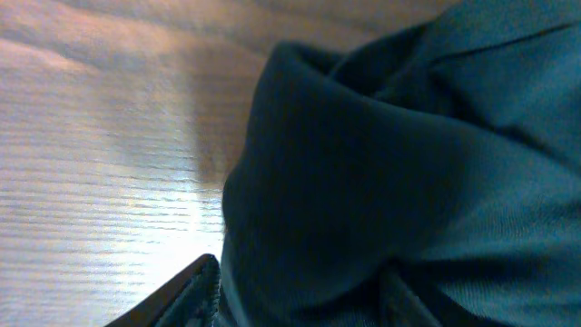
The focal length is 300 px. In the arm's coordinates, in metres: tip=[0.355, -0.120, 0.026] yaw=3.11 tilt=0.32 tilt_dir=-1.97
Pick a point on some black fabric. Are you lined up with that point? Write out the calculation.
Black fabric: at (408, 167)
Where the gripper would land: (287, 260)
Offset right in the image ≈ 0.044 m
Offset up in the image ≈ 0.031 m
Image right, in the arm's axes = (cos(yaw), sin(yaw)) = (cos(3.11), sin(3.11)) = (-1.000, 0.032)
Image up, in the arm's axes = (-sin(yaw), cos(yaw)) = (-0.032, -1.000)
Move = offset right × image right + offset up × image up = 0.044 × (-1.000, 0.032) + 0.031 × (-0.032, -1.000) = (-0.045, -0.030) m
New position = tip + move = (0.355, -0.120) + (-0.045, -0.030) = (0.310, -0.150) m
Distance to move = √((-0.045)² + (-0.030)²) = 0.054 m
Lined up (within 0.02 m)? 0.054 ≥ 0.02, so no
